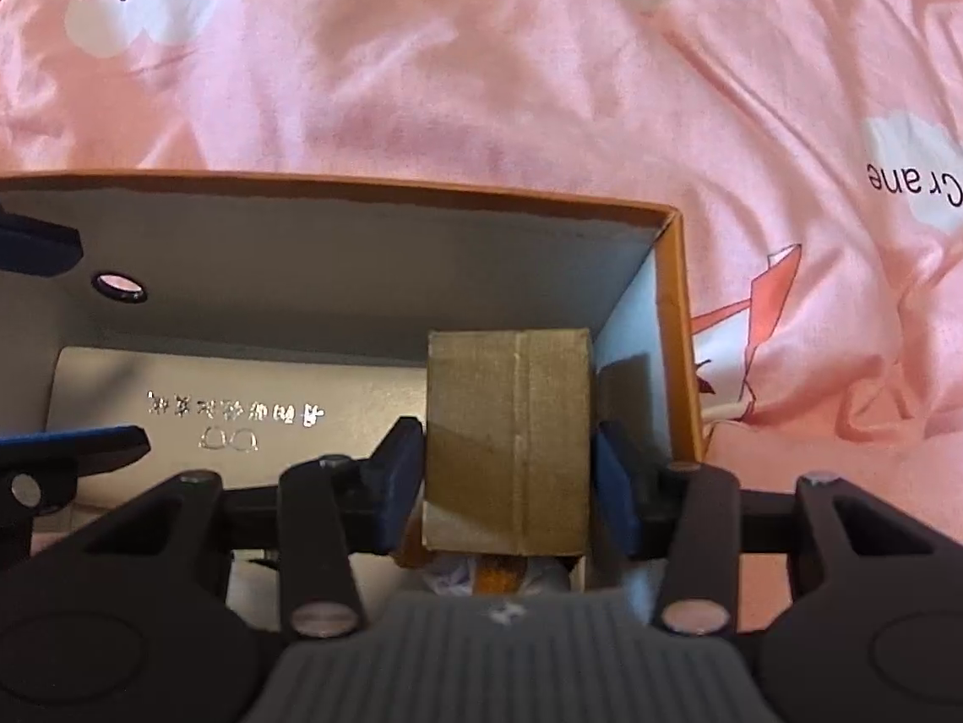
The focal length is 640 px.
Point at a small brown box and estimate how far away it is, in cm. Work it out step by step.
Pixel: (509, 397)
Opposite edges: (505, 553), (511, 331)
Size in the image = sqrt((511 - 505)^2 + (553 - 331)^2) = 222 px
True size ≈ 4.4 cm
Distance from the camera = focal length * true size / size in the image = 640 * 4.4 / 222 = 12.7 cm
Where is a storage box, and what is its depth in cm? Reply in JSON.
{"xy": [326, 283], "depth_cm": 19.4}
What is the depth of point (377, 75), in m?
0.267
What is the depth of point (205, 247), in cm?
17.5
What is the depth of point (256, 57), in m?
0.263
